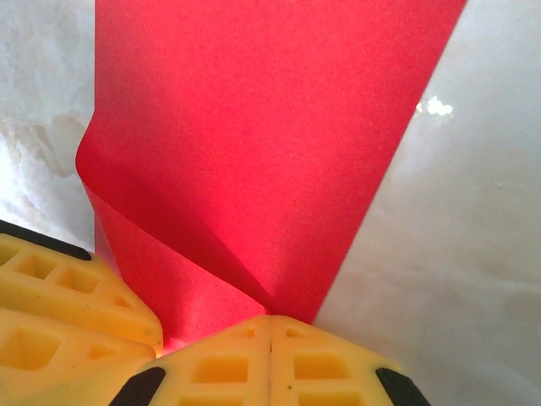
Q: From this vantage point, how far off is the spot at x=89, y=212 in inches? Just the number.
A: 5.2
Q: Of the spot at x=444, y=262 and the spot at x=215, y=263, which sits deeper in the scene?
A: spot at x=215, y=263
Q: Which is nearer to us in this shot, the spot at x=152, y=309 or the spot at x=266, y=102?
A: spot at x=266, y=102
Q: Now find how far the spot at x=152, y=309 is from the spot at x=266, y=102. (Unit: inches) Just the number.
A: 3.3
